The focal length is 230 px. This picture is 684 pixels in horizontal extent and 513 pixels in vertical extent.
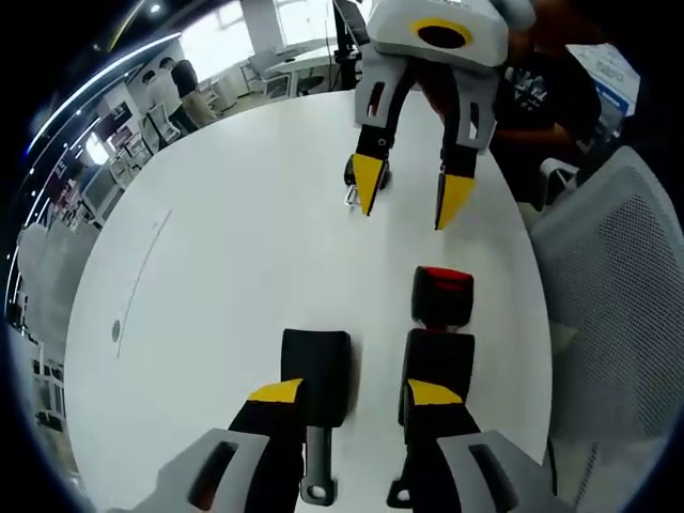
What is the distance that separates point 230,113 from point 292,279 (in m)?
3.503

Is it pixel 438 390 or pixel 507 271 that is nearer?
pixel 438 390

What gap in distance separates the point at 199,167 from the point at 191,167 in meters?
0.041

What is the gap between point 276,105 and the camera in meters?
0.474

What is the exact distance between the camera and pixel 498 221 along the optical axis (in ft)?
0.714

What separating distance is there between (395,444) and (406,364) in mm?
72

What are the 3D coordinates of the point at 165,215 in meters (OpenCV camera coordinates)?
(-0.358, -0.109, 0.313)

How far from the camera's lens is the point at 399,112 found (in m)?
0.129

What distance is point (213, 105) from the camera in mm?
2373

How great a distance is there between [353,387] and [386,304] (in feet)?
0.250

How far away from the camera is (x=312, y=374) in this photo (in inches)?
5.77

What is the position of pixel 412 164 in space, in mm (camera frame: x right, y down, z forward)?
(81, -146, 274)

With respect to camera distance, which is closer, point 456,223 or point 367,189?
point 367,189

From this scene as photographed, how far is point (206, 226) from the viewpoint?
0.272m

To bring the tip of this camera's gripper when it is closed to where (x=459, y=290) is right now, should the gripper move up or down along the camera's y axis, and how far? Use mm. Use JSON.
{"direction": "up", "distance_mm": 45}

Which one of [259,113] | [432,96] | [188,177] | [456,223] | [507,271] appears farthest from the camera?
[259,113]

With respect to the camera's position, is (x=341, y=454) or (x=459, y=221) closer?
(x=341, y=454)

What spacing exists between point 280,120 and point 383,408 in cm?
54.4

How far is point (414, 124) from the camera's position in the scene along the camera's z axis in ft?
1.081

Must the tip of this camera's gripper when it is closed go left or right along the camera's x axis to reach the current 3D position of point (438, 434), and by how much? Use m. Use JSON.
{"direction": "right", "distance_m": 0.024}

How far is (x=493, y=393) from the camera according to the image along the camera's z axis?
14.3 cm

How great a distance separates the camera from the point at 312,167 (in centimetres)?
29.3

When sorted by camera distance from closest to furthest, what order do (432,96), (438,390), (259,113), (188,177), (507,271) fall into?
(438,390) → (432,96) → (507,271) → (188,177) → (259,113)

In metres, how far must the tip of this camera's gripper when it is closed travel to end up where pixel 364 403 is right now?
0.062

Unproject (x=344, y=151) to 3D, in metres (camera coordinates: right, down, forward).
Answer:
(-0.011, -0.180, 0.304)

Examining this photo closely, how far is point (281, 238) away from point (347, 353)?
0.474ft

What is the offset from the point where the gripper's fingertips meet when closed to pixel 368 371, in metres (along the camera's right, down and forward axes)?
(0.009, 0.021, 0.054)
